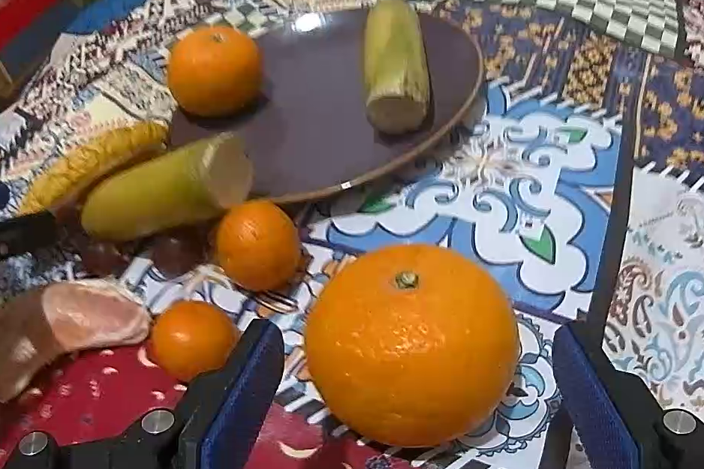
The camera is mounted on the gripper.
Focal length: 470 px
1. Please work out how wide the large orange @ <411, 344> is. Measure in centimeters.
6.3cm
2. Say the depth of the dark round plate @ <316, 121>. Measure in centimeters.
26.1cm
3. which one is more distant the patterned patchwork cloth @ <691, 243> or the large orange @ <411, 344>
The patterned patchwork cloth
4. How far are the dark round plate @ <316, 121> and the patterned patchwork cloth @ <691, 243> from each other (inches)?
8.3in
